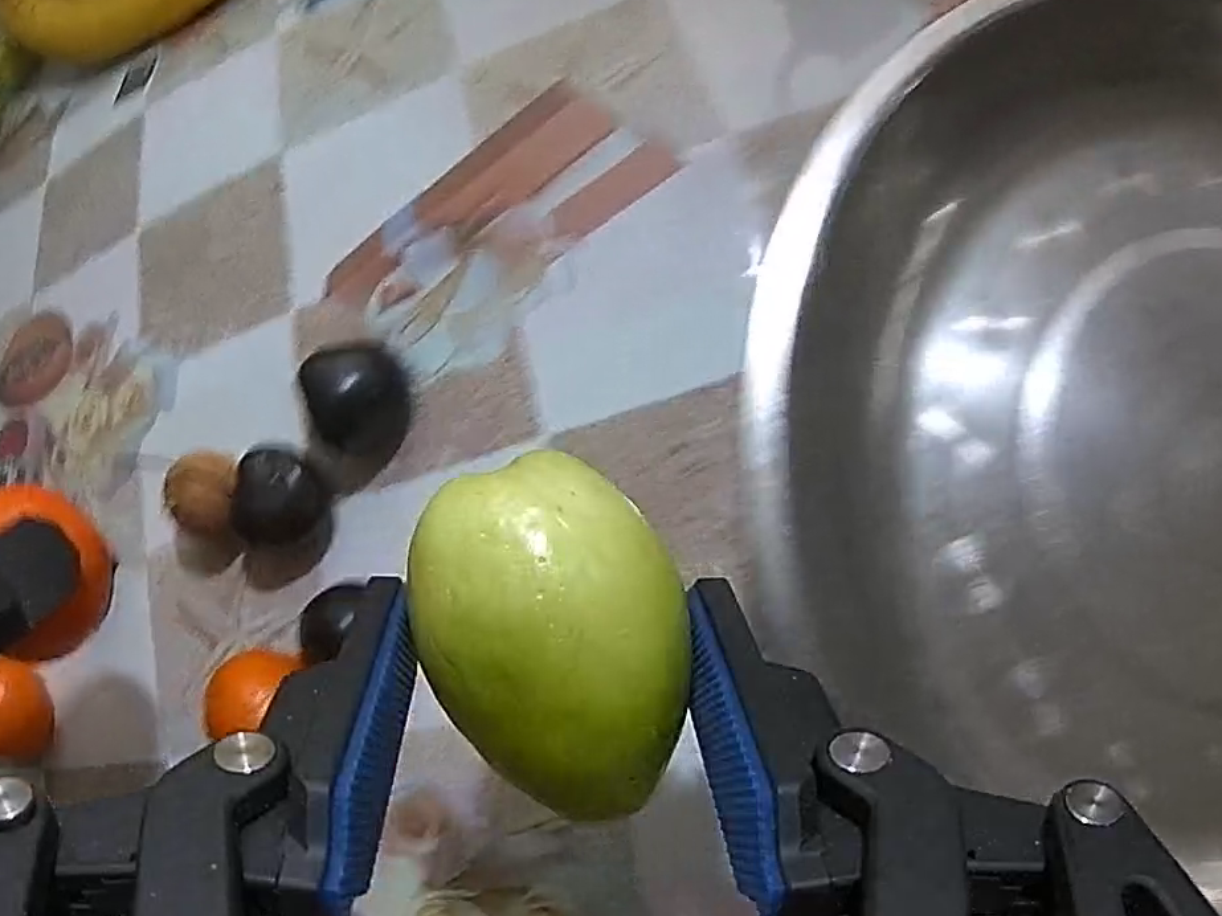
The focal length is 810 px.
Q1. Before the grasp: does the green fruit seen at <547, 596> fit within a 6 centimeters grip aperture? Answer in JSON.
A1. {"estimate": true}

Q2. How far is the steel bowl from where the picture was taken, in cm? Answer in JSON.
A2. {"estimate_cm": 14.2}

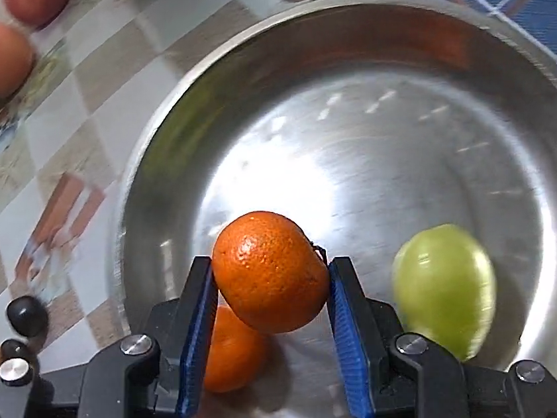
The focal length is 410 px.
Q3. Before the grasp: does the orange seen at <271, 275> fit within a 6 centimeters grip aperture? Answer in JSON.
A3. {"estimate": true}

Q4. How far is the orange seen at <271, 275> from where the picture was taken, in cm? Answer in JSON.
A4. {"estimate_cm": 10.1}

